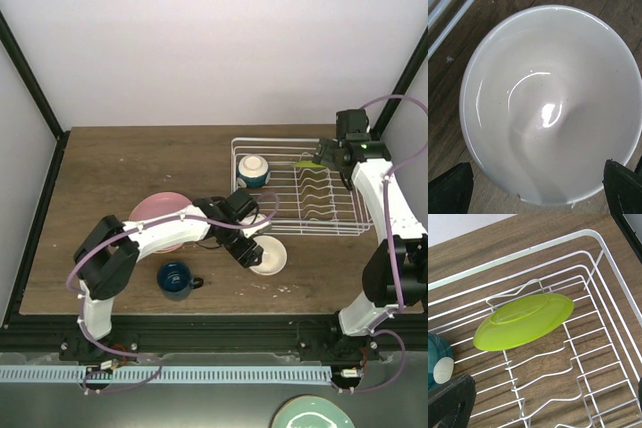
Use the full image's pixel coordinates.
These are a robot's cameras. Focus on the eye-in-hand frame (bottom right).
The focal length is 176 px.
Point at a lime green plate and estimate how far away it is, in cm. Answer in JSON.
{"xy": [523, 322], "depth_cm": 20.6}
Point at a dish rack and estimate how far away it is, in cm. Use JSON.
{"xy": [546, 246], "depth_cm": 23.3}
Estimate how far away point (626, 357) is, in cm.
30.0
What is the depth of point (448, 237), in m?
0.377
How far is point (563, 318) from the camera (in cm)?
20.8
